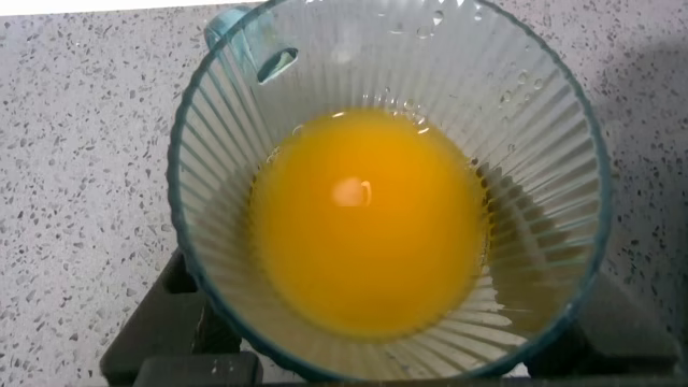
Camera distance of the surface at 84,204? Measure in meters.
0.17
What's the depth of the surface at 649,243 in this frame? Measure in meters.
0.17
How far is the surface at 649,269 from me, looking through this camera? Measure in meters.
0.16
In this picture, how far from the camera is the surface at 672,137? Measure in meters.
0.19
If I'm looking through this camera, how far away is the surface at 143,196? Measure in meters.
0.17
depth of the surface at 639,190
Measure in meters.
0.18
How long would a straight line from the surface at 84,204 to the surface at 649,269 be? Measure in meters.
0.28
What distance is the surface at 636,214 from the camera at? Measure in meters.
0.17
